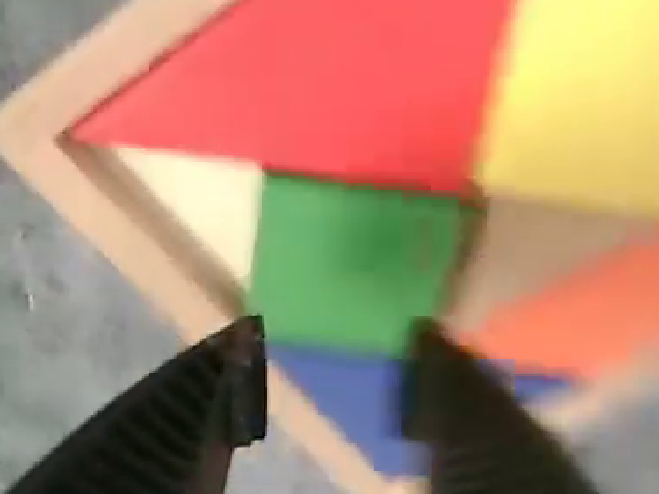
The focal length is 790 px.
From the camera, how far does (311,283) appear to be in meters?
0.152

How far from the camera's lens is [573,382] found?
16.5 cm

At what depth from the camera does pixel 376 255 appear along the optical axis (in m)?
0.149

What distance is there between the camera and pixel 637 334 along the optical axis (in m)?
0.158

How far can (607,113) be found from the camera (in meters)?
0.135

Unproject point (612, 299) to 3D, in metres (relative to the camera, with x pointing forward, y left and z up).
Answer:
(0.155, -0.055, -0.010)

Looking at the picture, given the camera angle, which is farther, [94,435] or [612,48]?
[612,48]

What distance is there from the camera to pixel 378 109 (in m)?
0.136

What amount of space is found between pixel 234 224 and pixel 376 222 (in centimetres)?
2.8

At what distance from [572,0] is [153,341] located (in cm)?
10.7

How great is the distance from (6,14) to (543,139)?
3.75 inches

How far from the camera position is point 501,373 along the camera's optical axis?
16.4cm

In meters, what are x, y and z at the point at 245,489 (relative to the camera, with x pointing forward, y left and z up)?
(0.191, 0.020, -0.058)

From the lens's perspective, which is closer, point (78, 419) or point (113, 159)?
point (113, 159)

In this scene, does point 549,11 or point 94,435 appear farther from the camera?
point 549,11

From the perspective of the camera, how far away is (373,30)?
129mm

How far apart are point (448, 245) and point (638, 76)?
44 mm

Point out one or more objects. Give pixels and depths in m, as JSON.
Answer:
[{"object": "small cream triangle", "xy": [204, 201], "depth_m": 0.151}, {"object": "green square", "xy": [354, 261], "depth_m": 0.149}, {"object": "large red triangle", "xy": [336, 60], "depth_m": 0.132}, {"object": "square wooden tray", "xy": [39, 120], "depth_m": 0.139}, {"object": "large yellow triangle", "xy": [635, 79], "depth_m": 0.132}]
